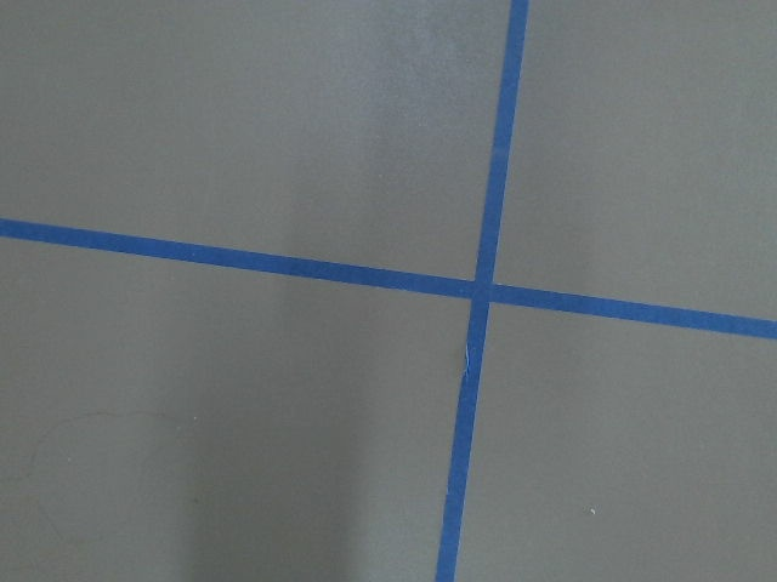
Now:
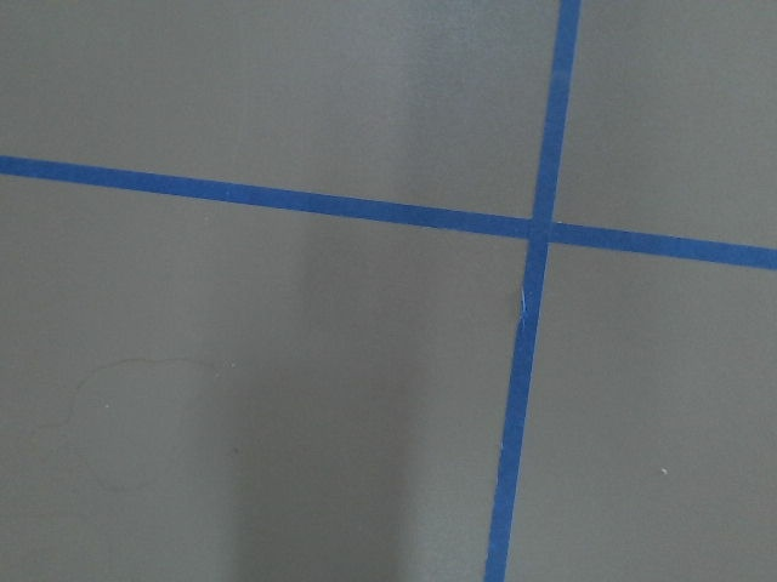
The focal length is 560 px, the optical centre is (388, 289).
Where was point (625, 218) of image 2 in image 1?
[557, 281]
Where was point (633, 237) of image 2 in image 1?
[564, 298]
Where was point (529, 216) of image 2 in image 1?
[473, 278]
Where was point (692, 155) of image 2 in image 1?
[614, 226]
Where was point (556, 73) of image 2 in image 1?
[496, 151]
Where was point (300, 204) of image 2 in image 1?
[262, 264]
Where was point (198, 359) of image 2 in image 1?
[161, 411]
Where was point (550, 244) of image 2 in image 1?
[491, 303]
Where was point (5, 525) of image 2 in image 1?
out of view
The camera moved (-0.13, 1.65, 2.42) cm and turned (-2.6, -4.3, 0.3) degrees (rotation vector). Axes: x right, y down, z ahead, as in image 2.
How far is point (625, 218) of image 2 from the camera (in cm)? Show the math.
Match in image 1: (557, 281)
Lens distortion: small
Without the rotation = (557, 281) rotated by (2.6, 4.3, -0.3) degrees = (604, 254)
Parallax in y = 254 - 218 = 36 px
Pixels from centre = 254 - 289 = -35 px
Depth = (focal length * move down - pixels from centre * move ahead) / parallax = (560 * 1.65 - (-35) * 2.42) / 36 = (924 - (-84.7)) / 36 = 1008.7 / 36 = 28.0 cm
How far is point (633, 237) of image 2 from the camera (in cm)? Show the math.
Match in image 1: (564, 298)
Lens distortion: small
Without the rotation = (564, 298) rotated by (2.6, 4.3, -0.3) degrees = (611, 271)
Parallax in y = 271 - 237 = 34 px
Pixels from centre = 271 - 289 = -18 px
Depth = (focal length * move down - pixels from centre * move ahead) / parallax = (560 * 1.65 - (-18) * 2.42) / 34 = (924 - (-43.56)) / 34 = 967.56 / 34 = 28.5 cm
